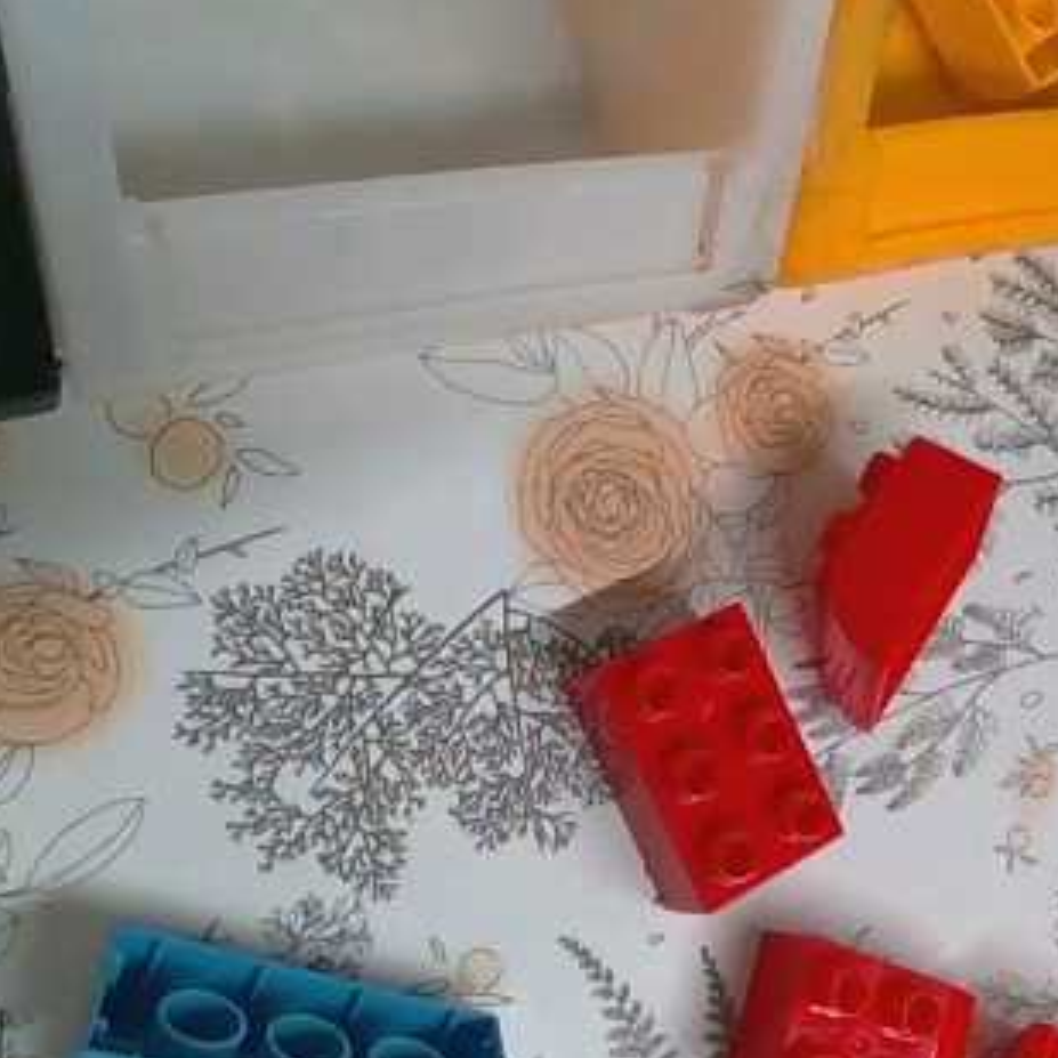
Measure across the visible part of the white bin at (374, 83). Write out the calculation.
Physical size ≈ 11.9 cm
Edge pixels: (18, 106), (813, 106)
Apparent size = 813 − 18 = 795 px
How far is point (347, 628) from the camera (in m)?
0.233
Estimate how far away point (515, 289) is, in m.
0.220
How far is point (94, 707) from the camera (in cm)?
21.4
